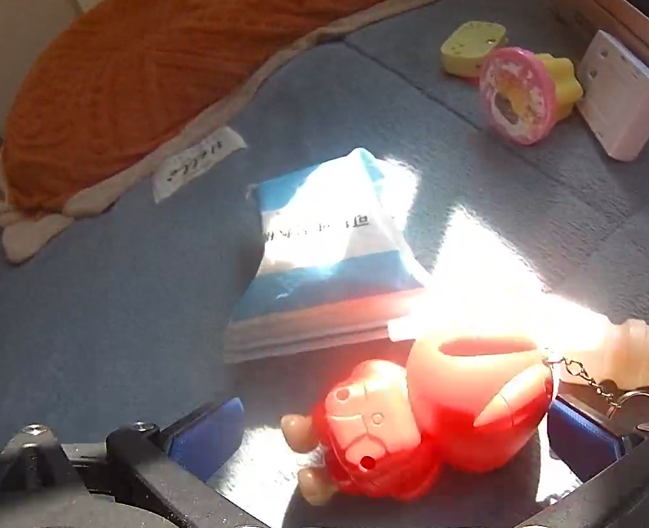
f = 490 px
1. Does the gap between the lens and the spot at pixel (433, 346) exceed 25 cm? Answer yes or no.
No
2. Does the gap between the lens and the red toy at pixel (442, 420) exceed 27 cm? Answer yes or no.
No
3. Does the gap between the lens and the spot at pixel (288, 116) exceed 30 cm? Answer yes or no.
Yes
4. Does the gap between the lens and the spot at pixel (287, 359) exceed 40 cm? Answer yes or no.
No
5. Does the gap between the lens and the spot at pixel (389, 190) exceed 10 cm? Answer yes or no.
Yes
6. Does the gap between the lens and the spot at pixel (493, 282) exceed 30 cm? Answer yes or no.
No
